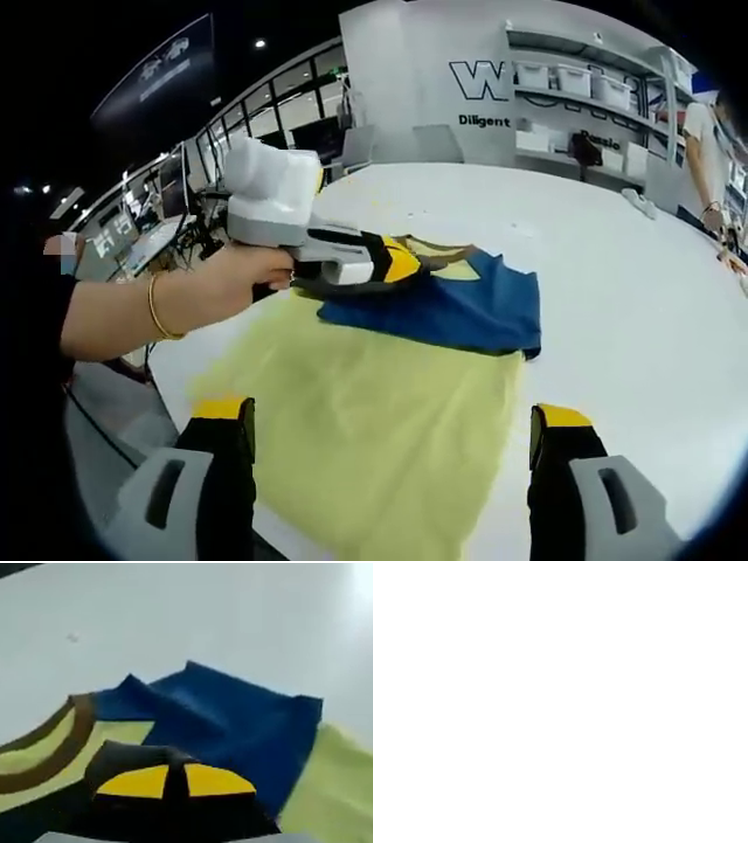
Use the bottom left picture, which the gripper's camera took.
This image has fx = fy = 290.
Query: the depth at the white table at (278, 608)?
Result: 402 mm.
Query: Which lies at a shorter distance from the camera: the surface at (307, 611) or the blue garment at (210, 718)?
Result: The blue garment at (210, 718).
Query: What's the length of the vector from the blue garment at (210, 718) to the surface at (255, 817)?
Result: 157 mm.
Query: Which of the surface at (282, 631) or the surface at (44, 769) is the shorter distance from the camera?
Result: The surface at (44, 769).
